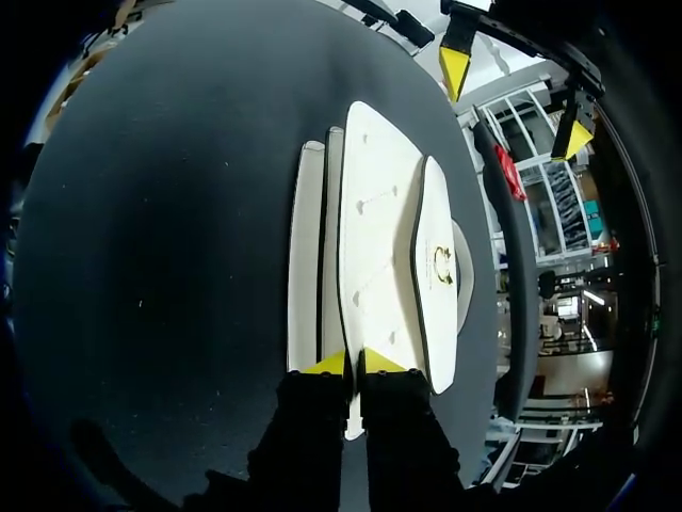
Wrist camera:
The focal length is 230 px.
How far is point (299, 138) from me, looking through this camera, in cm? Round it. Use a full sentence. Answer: The z-distance from the camera to point (299, 138) is 16 centimeters.
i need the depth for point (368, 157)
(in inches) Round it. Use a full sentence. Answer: Looking through the camera, point (368, 157) is about 5 inches away.
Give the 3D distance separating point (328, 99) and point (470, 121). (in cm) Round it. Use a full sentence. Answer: Point (328, 99) and point (470, 121) sit about 114 centimeters from each other.
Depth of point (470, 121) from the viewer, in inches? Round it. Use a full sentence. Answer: The camera is separated from point (470, 121) by 36 inches.
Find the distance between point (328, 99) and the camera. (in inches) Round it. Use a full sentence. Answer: Point (328, 99) appears at a camera distance of 7 inches.
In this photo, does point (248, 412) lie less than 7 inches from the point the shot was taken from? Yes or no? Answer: yes
